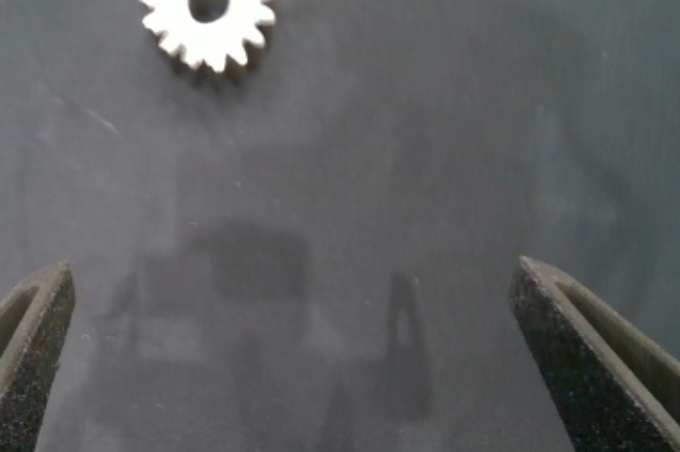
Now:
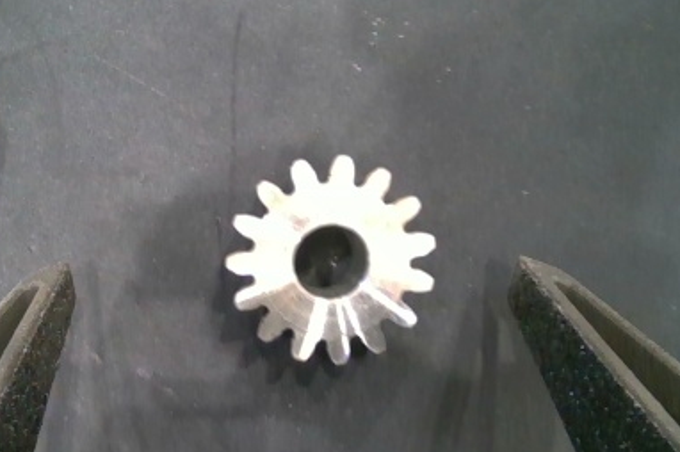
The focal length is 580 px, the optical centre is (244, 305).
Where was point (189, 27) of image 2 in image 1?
out of view
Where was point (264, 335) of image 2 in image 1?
[170, 51]
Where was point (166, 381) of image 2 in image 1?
[109, 121]
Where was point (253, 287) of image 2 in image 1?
[163, 20]
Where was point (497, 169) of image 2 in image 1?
out of view
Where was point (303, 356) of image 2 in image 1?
[194, 65]
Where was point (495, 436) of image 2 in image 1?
[336, 162]
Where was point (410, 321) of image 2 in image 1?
[261, 40]
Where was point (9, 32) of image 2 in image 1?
out of view
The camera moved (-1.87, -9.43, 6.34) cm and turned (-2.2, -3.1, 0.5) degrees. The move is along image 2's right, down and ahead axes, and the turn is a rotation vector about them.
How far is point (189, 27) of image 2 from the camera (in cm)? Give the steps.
Same point in image 1: out of view, so can't triangulate
Estimated depth ≈ 13.4 cm
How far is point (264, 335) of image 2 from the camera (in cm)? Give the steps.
Same point in image 1: (170, 51)
Lens distortion: small
Corrected for the turn = (170, 51) rotated by (2.2, 3.1, -0.5) degrees = (198, 26)
Disparity in y = 26 - 335 = -309 px
Pixels from centre = 26 - 305 = -279 px
Depth = (focal length × move down - pixels from centre × move ahead) / disparity = (580 × (-9.43) - (-279) × 6.34) / (-309) = (-5469.4 - (-1768.86)) / (-309) = -3700.54 / (-309) = 12.0 cm
